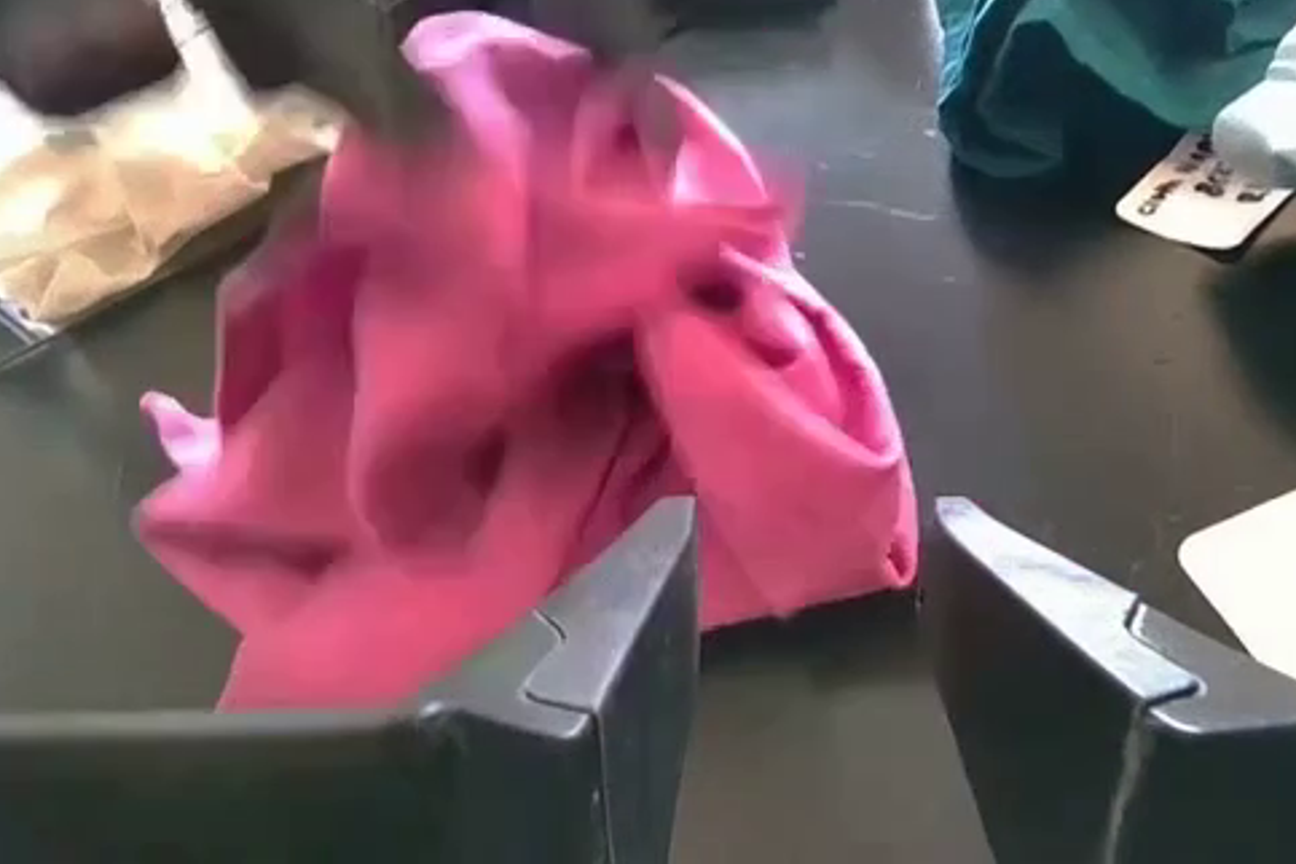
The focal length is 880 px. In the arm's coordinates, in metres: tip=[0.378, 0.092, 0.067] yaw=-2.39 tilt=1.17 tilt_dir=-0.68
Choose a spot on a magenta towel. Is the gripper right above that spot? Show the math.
Magenta towel: at (537, 350)
Going straight down, the gripper lands at: (916, 763)
Gap right in the image ≈ -0.053 m
Gap up in the image ≈ 0.059 m
Image right, in the arm's axes = (cos(yaw), sin(yaw)) = (cos(-2.39), sin(-2.39)) = (-0.731, -0.683)
Image up, in the arm's axes = (-sin(yaw), cos(yaw)) = (0.683, -0.731)
Move = gap right × image right + gap up × image up = -0.053 × (-0.731, -0.683) + 0.059 × (0.683, -0.731) = (0.079, -0.007) m
Target = tip + move = (0.378, 0.092) + (0.079, -0.007) = (0.457, 0.085) m
Length of the move = √(0.079² + (-0.007)²) = 0.079 m
Lined up (within 0.02 m)? 0.079 ≥ 0.02, so no
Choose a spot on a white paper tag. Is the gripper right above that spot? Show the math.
White paper tag: at (1192, 202)
Going straight down, the gripper lands at: (916, 763)
Gap right in the image ≈ 0.096 m
Gap up in the image ≈ 0.138 m
Image right, in the arm's axes = (cos(yaw), sin(yaw)) = (cos(-2.39), sin(-2.39)) = (-0.731, -0.683)
Image up, in the arm's axes = (-sin(yaw), cos(yaw)) = (0.683, -0.731)
Move = gap right × image right + gap up × image up = 0.096 × (-0.731, -0.683) + 0.138 × (0.683, -0.731) = (0.024, -0.166) m
Target = tip + move = (0.378, 0.092) + (0.024, -0.166) = (0.402, -0.074) m
Length of the move = √(0.024² + (-0.166)²) = 0.168 m
Lined up (within 0.02 m)? 0.168 ≥ 0.02, so no
